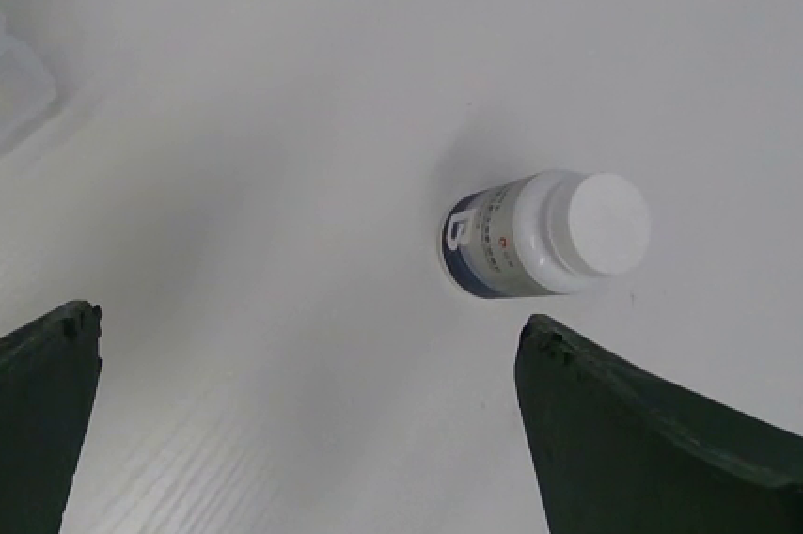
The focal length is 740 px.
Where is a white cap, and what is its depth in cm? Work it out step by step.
Location: (600, 224)
Edge pixels: (598, 175), (598, 275)
Size in pixels = 275 - 175 = 100 px
Physical size: about 3.7 cm
Distance from the camera = focal length * physical size / size in pixels = 740 * 3.7 / 100 = 27.4 cm
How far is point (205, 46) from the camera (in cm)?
31.4
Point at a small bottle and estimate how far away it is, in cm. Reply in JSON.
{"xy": [559, 230], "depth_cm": 26.9}
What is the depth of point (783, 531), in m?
0.06
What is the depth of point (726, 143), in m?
0.41
